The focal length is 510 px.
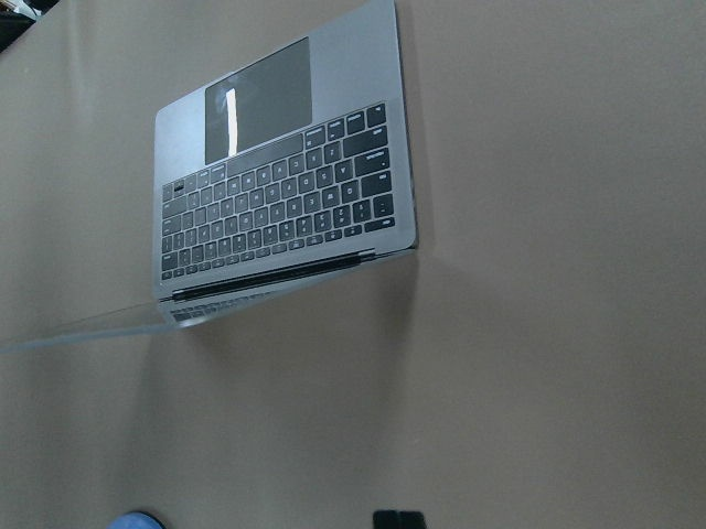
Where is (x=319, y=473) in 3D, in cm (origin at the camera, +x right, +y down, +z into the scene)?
(-2.7, 16.2, 39.3)

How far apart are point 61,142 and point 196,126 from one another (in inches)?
11.88

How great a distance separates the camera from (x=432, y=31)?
39.0 centimetres

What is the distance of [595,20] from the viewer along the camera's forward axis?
32.4 centimetres

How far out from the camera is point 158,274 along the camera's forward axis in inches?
20.70

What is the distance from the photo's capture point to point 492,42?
1.186ft

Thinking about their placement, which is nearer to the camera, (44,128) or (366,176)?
(366,176)

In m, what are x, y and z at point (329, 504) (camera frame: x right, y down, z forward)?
(-0.019, 0.182, 0.384)

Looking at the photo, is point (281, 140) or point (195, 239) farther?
point (195, 239)

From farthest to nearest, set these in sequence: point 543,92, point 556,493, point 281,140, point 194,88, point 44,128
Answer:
point 44,128, point 194,88, point 281,140, point 543,92, point 556,493

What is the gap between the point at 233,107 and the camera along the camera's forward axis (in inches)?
19.46

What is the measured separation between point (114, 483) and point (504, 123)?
1.691ft

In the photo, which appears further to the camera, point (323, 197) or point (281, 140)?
point (281, 140)

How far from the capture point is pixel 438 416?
346 millimetres

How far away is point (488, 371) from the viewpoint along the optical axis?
1.086 feet

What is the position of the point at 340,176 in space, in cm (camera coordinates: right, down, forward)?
(-1.1, -6.9, 40.8)

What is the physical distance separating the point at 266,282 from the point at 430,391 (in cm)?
17.2

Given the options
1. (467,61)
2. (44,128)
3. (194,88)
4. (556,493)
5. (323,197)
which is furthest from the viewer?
(44,128)

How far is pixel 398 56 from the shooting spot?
1.296ft

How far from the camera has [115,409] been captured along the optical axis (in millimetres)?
550

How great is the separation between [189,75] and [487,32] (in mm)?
338

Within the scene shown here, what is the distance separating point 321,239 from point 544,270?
0.566 ft

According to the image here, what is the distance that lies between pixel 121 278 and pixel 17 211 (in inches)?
12.10
